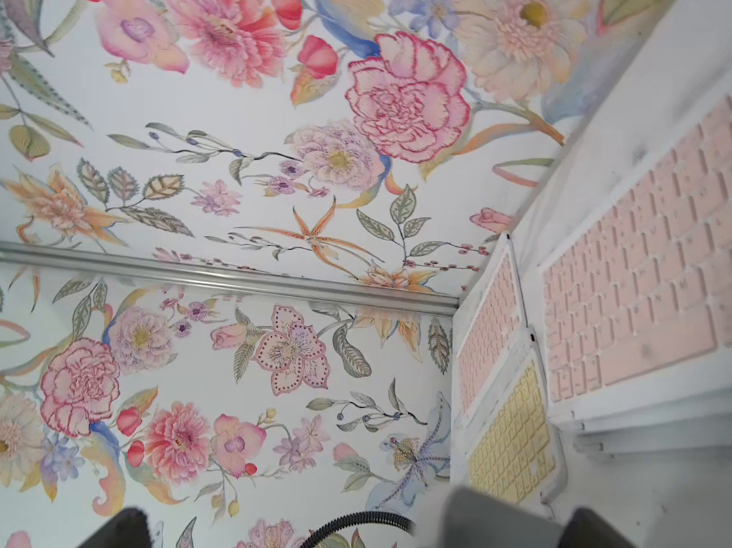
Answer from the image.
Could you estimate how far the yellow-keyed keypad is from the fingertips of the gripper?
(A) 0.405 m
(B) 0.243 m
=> A
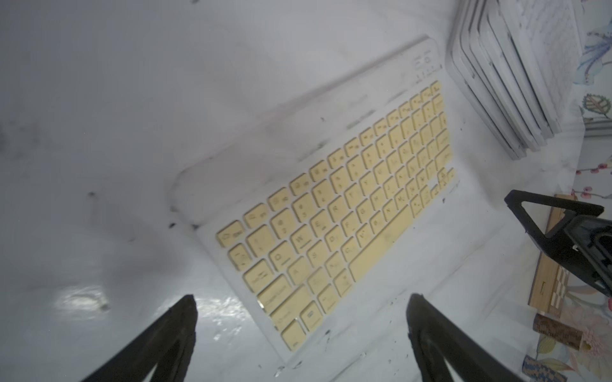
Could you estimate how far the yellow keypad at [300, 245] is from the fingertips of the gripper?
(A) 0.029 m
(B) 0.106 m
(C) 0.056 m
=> C
